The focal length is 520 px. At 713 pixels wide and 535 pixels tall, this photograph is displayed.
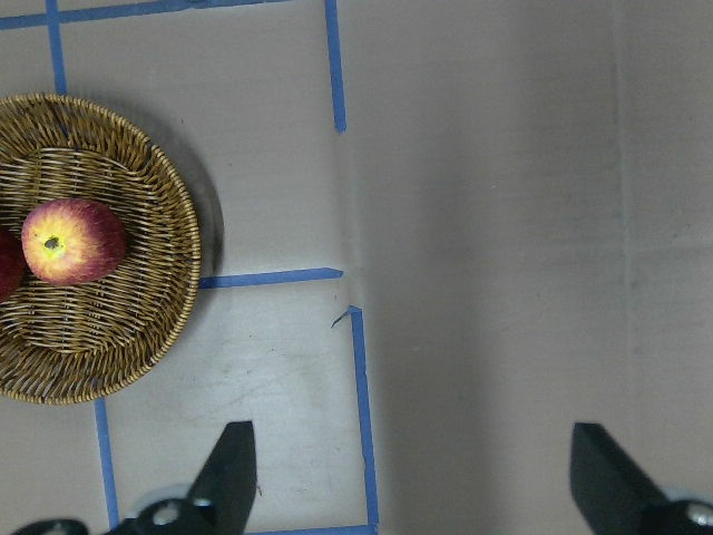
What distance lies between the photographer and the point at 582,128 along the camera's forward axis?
1.451 feet

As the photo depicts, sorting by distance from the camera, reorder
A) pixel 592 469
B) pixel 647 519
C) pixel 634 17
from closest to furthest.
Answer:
pixel 647 519 < pixel 592 469 < pixel 634 17

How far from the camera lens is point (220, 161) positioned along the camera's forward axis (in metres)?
0.451

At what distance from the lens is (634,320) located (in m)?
0.461

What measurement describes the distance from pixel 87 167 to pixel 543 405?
454 millimetres

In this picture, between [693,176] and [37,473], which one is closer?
[693,176]

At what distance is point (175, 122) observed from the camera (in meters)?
0.448

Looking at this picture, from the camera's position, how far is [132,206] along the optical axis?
0.453 meters

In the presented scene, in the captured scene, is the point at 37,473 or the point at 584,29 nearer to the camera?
the point at 584,29

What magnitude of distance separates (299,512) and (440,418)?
0.520 feet

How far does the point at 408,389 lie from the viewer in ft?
1.542

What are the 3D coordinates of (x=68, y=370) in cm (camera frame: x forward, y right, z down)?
(45.4, -26.1, 9.1)

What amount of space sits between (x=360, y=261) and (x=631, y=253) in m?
0.236

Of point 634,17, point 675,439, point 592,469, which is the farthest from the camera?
point 675,439

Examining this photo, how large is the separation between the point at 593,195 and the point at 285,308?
0.935 ft

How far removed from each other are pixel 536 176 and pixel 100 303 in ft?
1.302

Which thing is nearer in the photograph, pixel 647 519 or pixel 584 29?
pixel 647 519

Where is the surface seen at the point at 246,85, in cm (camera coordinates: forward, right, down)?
(44.4, -10.2, -15.5)

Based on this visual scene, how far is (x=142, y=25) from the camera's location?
44.0 cm

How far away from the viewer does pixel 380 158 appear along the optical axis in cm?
44.8

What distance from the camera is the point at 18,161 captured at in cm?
44.9

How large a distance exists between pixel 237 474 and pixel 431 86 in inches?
15.23

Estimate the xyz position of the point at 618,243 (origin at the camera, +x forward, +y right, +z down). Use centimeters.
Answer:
(45.3, 22.0, -2.0)
